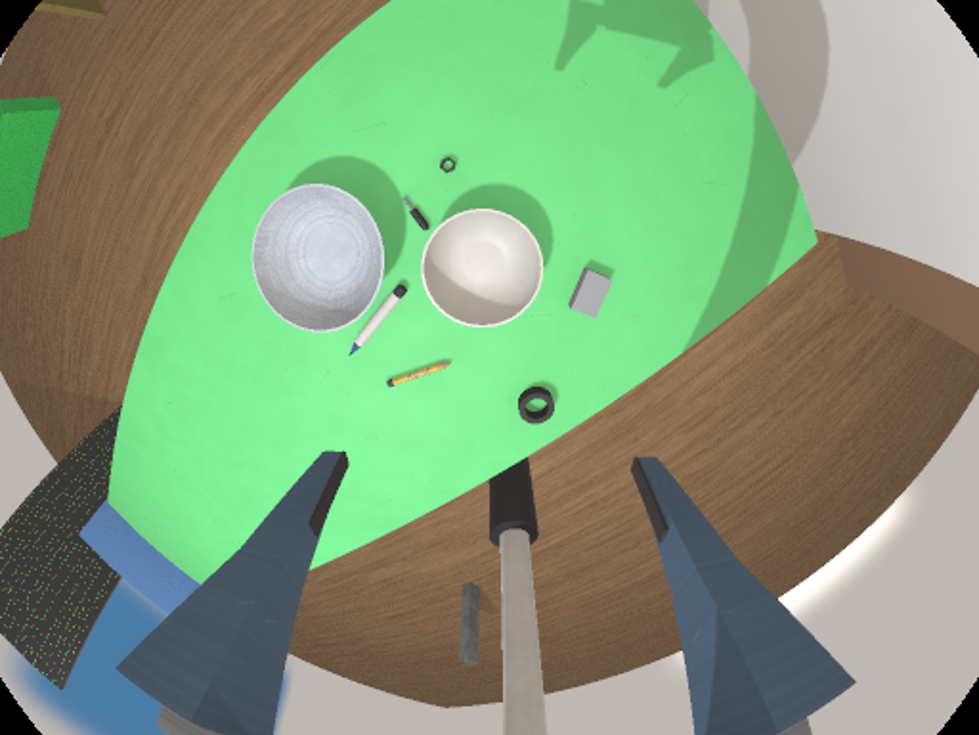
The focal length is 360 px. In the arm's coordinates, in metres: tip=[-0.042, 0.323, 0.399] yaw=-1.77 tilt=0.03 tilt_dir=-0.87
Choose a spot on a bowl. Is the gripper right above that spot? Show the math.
Bowl: pixel (482, 268)
Where the gripper would land: (488, 262)
Error right in the picture ≈ -0.007 m
Error up in the picture ≈ -0.007 m
Picture right, in the arm's axes = (cos(yaw), sin(yaw)) = (cos(-1.77), sin(-1.77)) = (-0.198, -0.980)
Picture up, in the arm's axes = (-sin(yaw), cos(yaw)) = (0.980, -0.198)
Move = error right · picture right + error up · picture up = -0.007 · (-0.198, -0.980) + (-0.007) · (0.980, -0.198) = (-0.005, 0.008) m
Target = tip + move = (-0.042, 0.323) + (-0.005, 0.008) = (-0.047, 0.331) m
Distance to move = √((-0.005)² + 0.008²) = 0.009 m
Lined up (within 0.02 m)? 0.009 < 0.02, so yes
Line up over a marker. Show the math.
Marker: pixel (379, 316)
Where the gripper would land: (488, 262)
Error right in the picture ≈ -0.132 m
Error up in the picture ≈ -0.062 m
Picture right, in the arm's axes = (cos(yaw), sin(yaw)) = (cos(-1.77), sin(-1.77)) = (-0.198, -0.980)
Picture up, in the arm's axes = (-sin(yaw), cos(yaw)) = (0.980, -0.198)
Move = error right · picture right + error up · picture up = -0.132 · (-0.198, -0.980) + (-0.062) · (0.980, -0.198) = (-0.035, 0.142) m
Target = tip + move = (-0.042, 0.323) + (-0.035, 0.142) = (-0.077, 0.465) m
Distance to move = √((-0.035)² + 0.142²) = 0.146 m
Lined up before moving (within 0.02 m)? 0.146 ≥ 0.02, so no
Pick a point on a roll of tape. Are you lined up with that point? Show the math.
Roll of tape: pixel (536, 414)
Where the gripper would land: (488, 262)
Error right in the picture ≈ 0.069 m
Error up in the picture ≈ -0.205 m
Picture right, in the arm's axes = (cos(yaw), sin(yaw)) = (cos(-1.77), sin(-1.77)) = (-0.198, -0.980)
Picture up, in the arm's axes = (-sin(yaw), cos(yaw)) = (0.980, -0.198)
Move = error right · picture right + error up · picture up = 0.069 · (-0.198, -0.980) + (-0.205) · (0.980, -0.198) = (-0.215, -0.027) m
Target = tip + move = (-0.042, 0.323) + (-0.215, -0.027) = (-0.257, 0.296) m
Distance to move = √((-0.215)² + (-0.027)²) = 0.217 m
Lined up (within 0.02 m)? 0.217 ≥ 0.02, so no
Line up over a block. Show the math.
Block: pixel (589, 291)
Where the gripper would land: (488, 262)
Error right in the picture ≈ 0.120 m
Error up in the picture ≈ -0.028 m
Picture right, in the arm's axes = (cos(yaw), sin(yaw)) = (cos(-1.77), sin(-1.77)) = (-0.198, -0.980)
Picture up, in the arm's axes = (-sin(yaw), cos(yaw)) = (0.980, -0.198)
Move = error right · picture right + error up · picture up = 0.120 · (-0.198, -0.980) + (-0.028) · (0.980, -0.198) = (-0.051, -0.112) m
Target = tip + move = (-0.042, 0.323) + (-0.051, -0.112) = (-0.093, 0.211) m
Distance to move = √((-0.051)² + (-0.112)²) = 0.123 m
Lined up before moving (within 0.02 m)? 0.123 ≥ 0.02, so no
